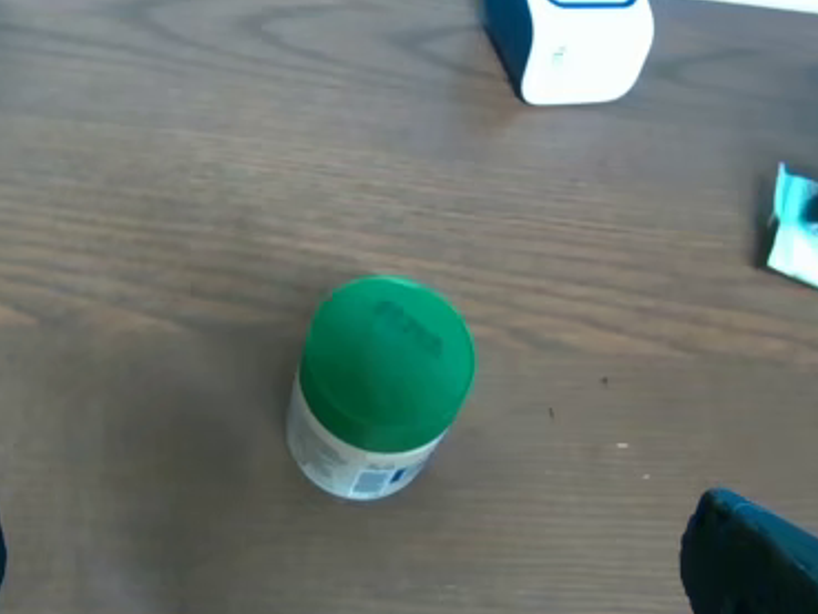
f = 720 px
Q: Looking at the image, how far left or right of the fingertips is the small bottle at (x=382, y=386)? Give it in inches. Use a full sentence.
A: Lining my fingers up with the small bottle at (x=382, y=386) takes a sideways move of 0.6 inches to the right.
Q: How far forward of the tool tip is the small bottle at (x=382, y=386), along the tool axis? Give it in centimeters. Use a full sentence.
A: The approach depth from the fingertips to the small bottle at (x=382, y=386) is about 14.8 centimeters.
